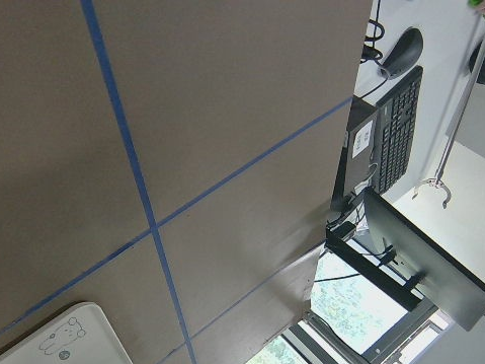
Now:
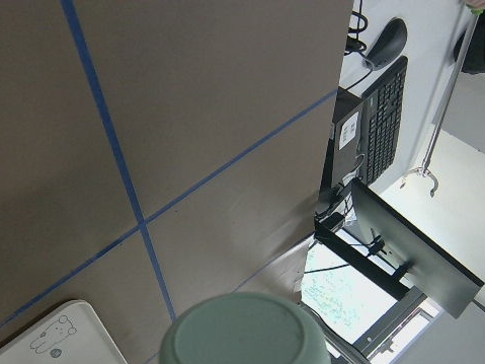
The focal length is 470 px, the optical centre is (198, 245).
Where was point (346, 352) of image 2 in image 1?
[355, 362]
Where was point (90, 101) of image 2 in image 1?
[106, 103]
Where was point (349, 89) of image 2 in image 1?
[364, 98]
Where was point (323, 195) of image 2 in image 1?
[335, 203]
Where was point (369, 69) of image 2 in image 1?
[384, 78]
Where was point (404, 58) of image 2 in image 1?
[419, 68]
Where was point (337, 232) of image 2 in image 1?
[348, 241]
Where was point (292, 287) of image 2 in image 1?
[301, 296]
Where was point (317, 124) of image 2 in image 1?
[331, 131]
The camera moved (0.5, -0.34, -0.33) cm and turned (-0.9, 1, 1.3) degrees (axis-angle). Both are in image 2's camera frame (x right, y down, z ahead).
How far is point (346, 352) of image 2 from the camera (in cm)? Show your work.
In image 1: (355, 362)
Lens distortion: small
Without the rotation = (355, 362) rotated by (0.9, -1, -1.3) degrees = (348, 350)
Parallax in x = 348 - 346 = 2 px, too small to triangulate
Estimated depth ≈ 130.5 cm
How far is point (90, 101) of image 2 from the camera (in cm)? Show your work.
In image 1: (106, 103)
Lens distortion: small
Without the rotation = (106, 103) rotated by (0.9, -1, -1.3) degrees = (94, 97)
Parallax in x = 94 - 90 = 4 px, too small to triangulate
Estimated depth ≈ 46.7 cm
